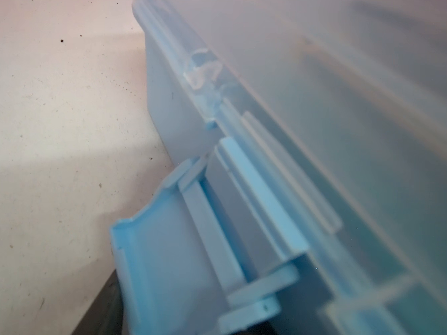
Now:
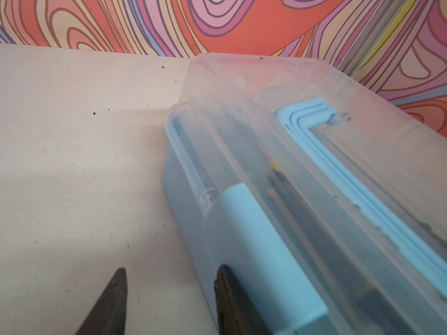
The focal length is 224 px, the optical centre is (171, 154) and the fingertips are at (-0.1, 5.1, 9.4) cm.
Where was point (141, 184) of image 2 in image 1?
[121, 113]
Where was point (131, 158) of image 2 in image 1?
[108, 85]
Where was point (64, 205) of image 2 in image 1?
[14, 141]
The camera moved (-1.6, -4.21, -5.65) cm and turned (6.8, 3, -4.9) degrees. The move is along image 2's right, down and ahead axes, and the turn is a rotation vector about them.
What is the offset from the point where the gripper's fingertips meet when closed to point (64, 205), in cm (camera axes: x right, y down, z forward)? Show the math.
Match in image 1: (14, 141)
Lens distortion: small
Corrected for the turn = (14, 141) rotated by (-6.8, -3, 4.9) degrees = (-3, 153)
Shift in x = -3 - 64 = -67 px
Pixels from centre = -3 - 171 = -174 px
Depth = (focal length * move right - pixels from centre * move ahead) / shift = (224 * (-1.6) - (-174) * (-5.65)) / (-67) = (-358.4 - 983.1) / (-67) = -1341.5 / (-67) = 20.0 cm
Right of the camera: about -9.5 cm
Down from the camera: about 4.3 cm
From the fingertips = (right, down, depth) - fingertips = (-9.5, 4.3, 20.0) - (-0.1, 5.1, 9.4) = (-9.4, -0.8, 10.6) cm
Is that point where the fingertips would close? no
